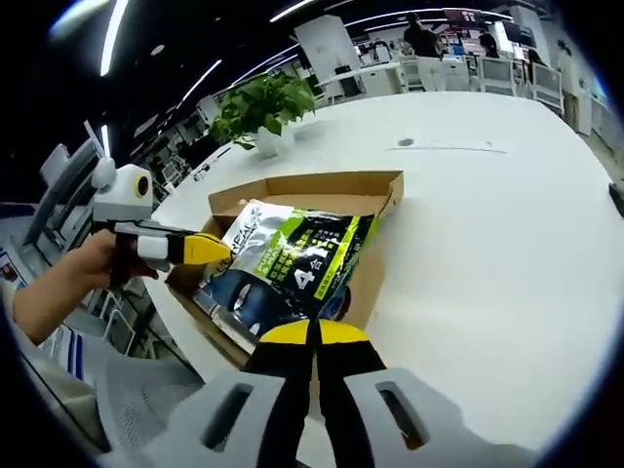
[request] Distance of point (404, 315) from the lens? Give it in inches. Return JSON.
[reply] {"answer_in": 7.6}
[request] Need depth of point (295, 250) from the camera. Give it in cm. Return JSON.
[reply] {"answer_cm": 16.6}
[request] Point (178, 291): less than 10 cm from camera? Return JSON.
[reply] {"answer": false}
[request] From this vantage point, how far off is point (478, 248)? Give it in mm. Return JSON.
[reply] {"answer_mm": 197}
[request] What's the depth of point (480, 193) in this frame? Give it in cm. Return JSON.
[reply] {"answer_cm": 24.4}
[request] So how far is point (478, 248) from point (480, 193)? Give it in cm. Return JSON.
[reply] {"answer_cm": 11.1}
